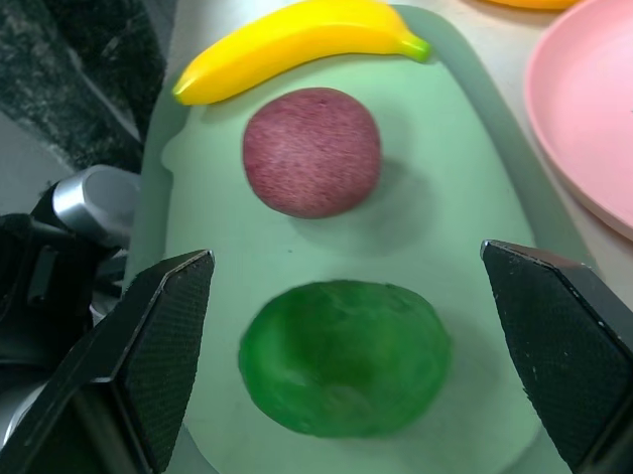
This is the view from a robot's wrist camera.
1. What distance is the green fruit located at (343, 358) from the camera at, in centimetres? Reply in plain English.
The distance between the lens and the green fruit located at (343, 358) is 11.7 centimetres.
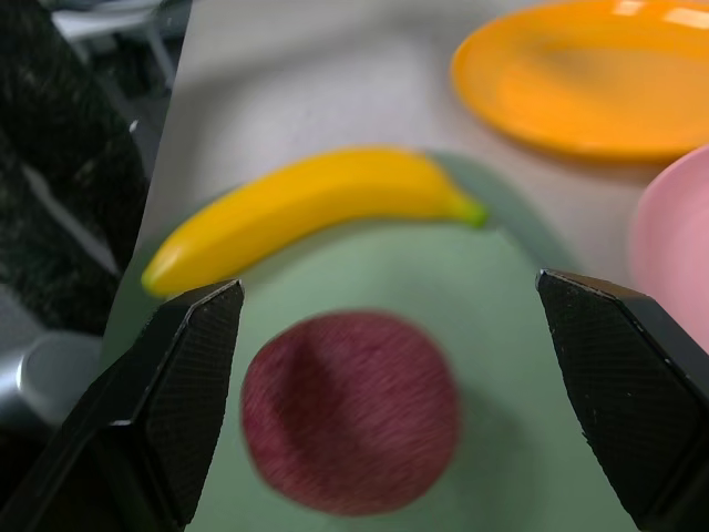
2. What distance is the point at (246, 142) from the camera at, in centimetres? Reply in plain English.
The distance between the lens and the point at (246, 142) is 30.9 centimetres.
